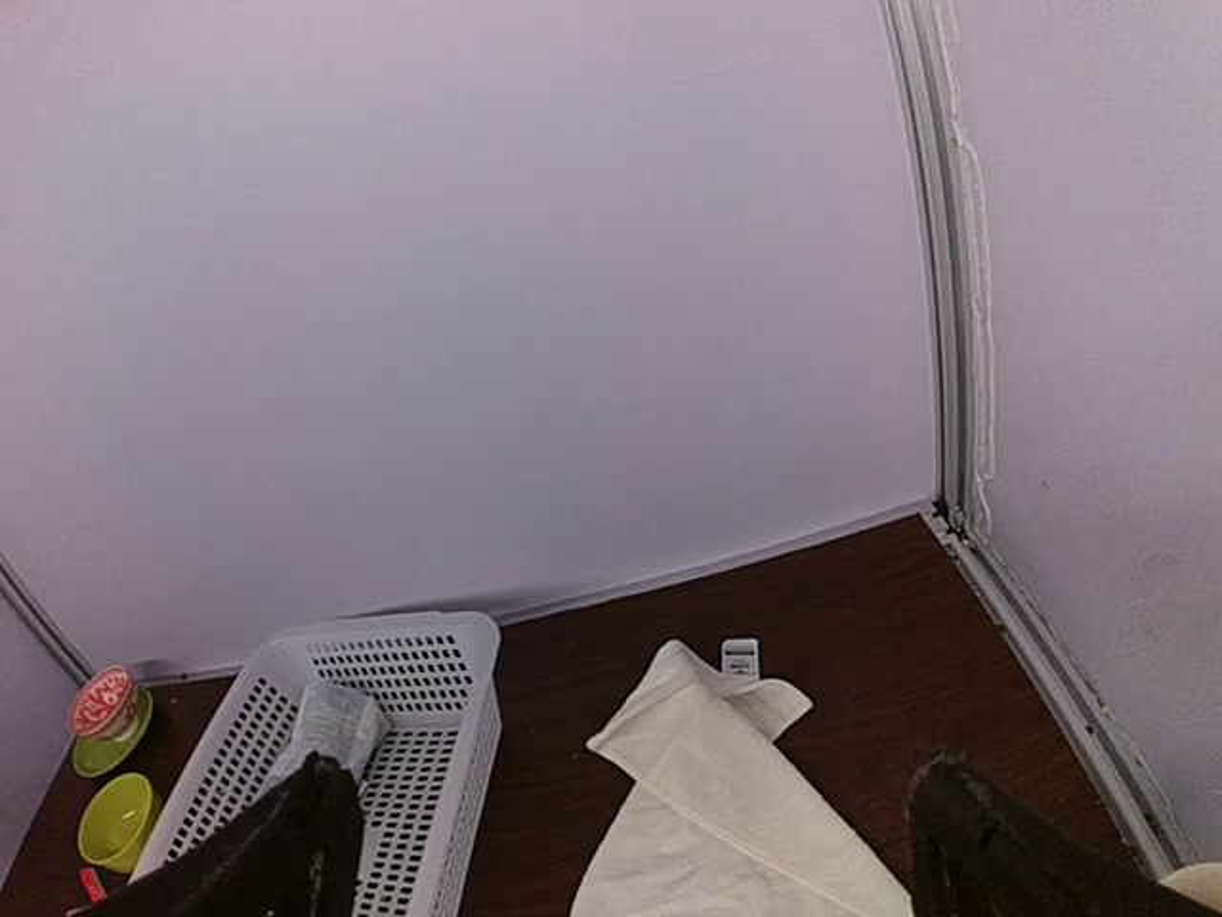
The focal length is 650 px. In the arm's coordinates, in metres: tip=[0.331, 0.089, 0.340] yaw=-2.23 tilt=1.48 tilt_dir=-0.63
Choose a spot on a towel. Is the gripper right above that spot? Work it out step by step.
Towel: at (718, 831)
Going straight down, the gripper lands: below the picture
Error right in the picture ~ -0.029 m
Error up in the picture ~ 0.157 m
Picture right, in the arm's axes = (cos(yaw), sin(yaw)) = (cos(-2.23), sin(-2.23)) = (-0.612, -0.790)
Picture up, in the arm's axes = (-sin(yaw), cos(yaw)) = (0.790, -0.612)
Move = error right * picture right + error up * picture up = -0.029 * (-0.612, -0.790) + 0.157 * (0.790, -0.612) = (0.142, -0.073) m
Target = tip + move = (0.331, 0.089) + (0.142, -0.073) = (0.473, 0.016) m
Distance to move = sqrt(0.142**2 + (-0.073)**2) = 0.160 m
Lined up (within 0.02 m)? 0.160 >= 0.02, so no
